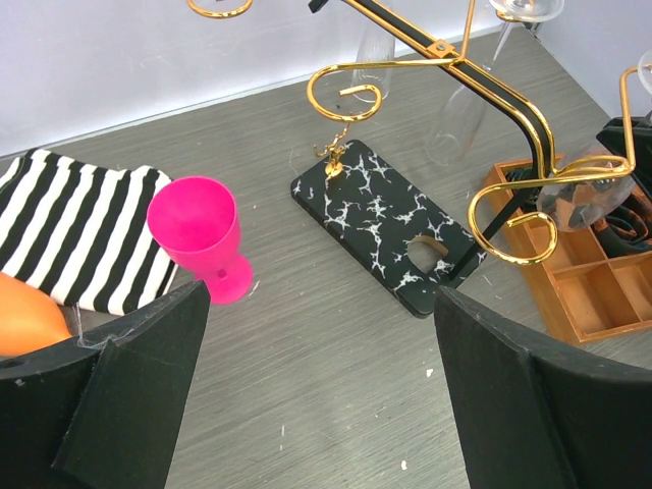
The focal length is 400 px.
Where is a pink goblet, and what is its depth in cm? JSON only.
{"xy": [194, 223], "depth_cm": 43.5}
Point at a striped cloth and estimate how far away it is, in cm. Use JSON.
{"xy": [75, 238], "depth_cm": 52.2}
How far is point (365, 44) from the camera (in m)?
0.52
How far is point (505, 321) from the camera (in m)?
0.10
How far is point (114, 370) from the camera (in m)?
0.08
